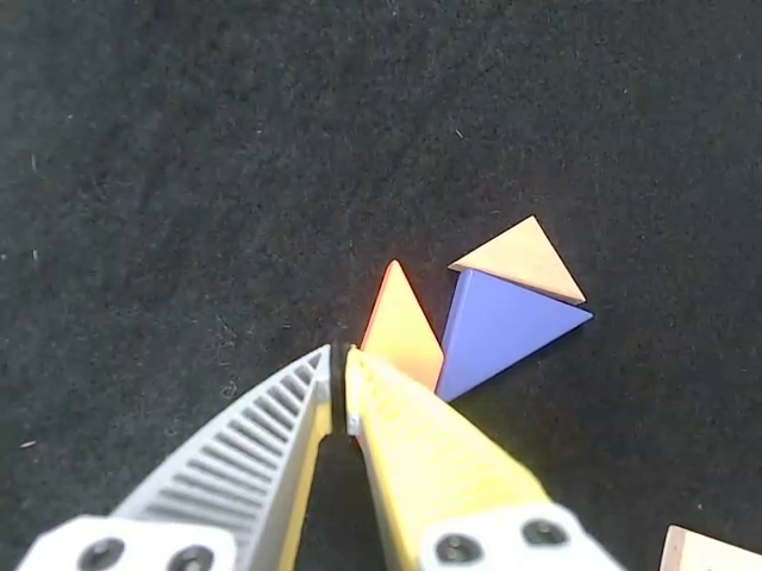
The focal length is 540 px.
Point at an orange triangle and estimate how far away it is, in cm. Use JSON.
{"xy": [401, 327], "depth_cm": 16.9}
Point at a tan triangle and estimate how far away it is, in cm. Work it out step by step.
Location: (520, 263)
Endpoints: (516, 282), (534, 218)
Apparent size = √((534 − 516)² + (282 − 218)²) = 66 px
Physical size ≈ 2.3 cm
Distance from the camera = focal length × physical size / apparent size = 540 × 2.3 / 66 = 18.8 cm
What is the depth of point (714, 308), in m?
0.204
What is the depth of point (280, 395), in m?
0.114
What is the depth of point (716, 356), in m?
0.200
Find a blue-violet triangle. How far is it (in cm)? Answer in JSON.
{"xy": [500, 330], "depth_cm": 17.5}
